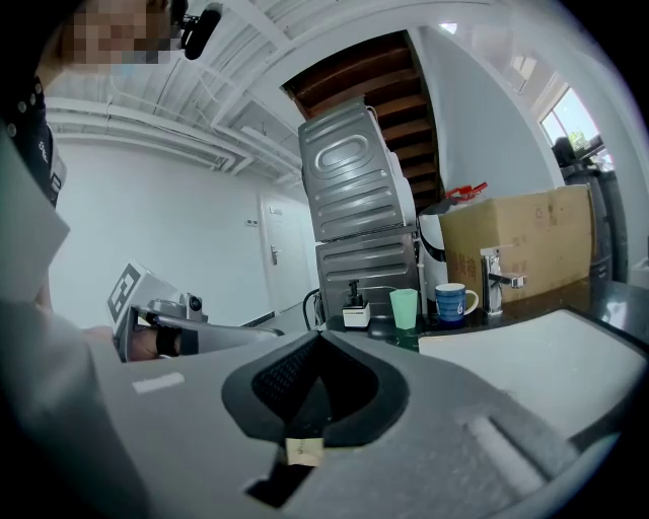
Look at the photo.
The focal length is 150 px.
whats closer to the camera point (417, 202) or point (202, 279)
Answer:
point (202, 279)
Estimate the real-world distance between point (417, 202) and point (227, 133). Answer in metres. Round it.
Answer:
2.7 m
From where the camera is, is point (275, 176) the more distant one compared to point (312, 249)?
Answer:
no
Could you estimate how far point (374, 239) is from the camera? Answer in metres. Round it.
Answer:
0.7 m
